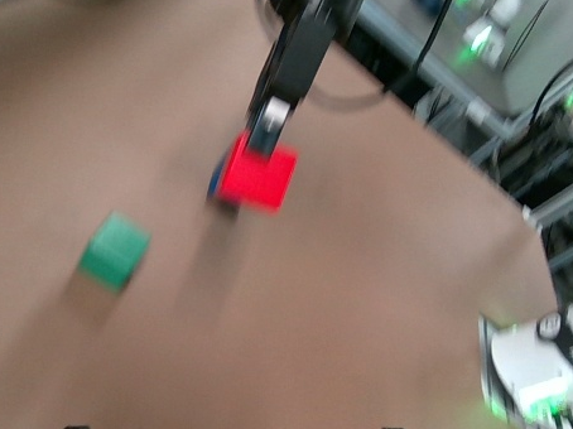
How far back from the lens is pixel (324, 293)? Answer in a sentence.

In camera coordinates, pixel (324, 293) has a depth of 71.5 cm.

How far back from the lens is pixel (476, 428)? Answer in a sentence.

In camera coordinates, pixel (476, 428) has a depth of 72.5 cm.

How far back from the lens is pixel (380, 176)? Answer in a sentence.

In camera coordinates, pixel (380, 176) has a depth of 105.2 cm.

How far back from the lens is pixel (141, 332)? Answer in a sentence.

In camera coordinates, pixel (141, 332) has a depth of 50.3 cm.

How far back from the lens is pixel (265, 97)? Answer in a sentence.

In camera coordinates, pixel (265, 97) has a depth of 47.7 cm.

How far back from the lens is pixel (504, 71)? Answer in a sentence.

In camera coordinates, pixel (504, 71) has a depth of 242.2 cm.

